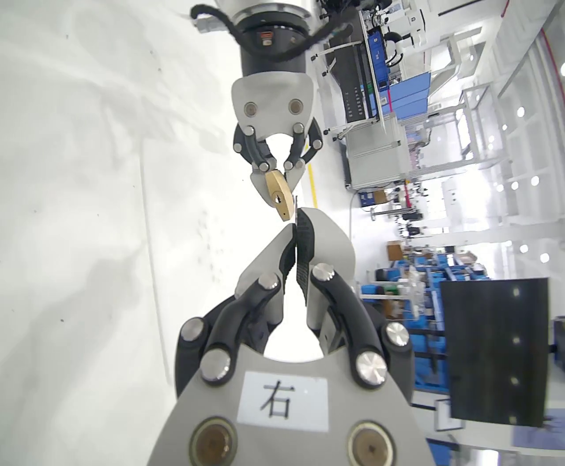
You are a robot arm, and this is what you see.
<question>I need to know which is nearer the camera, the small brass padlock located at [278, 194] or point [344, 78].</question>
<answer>the small brass padlock located at [278, 194]</answer>
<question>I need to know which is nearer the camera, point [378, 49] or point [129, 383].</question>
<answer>point [129, 383]</answer>
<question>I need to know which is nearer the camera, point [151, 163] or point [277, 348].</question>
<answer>point [151, 163]</answer>
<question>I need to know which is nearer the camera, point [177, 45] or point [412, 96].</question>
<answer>point [177, 45]</answer>
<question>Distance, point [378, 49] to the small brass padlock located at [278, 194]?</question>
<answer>3226 millimetres</answer>
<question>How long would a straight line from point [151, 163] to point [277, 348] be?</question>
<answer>380 millimetres</answer>
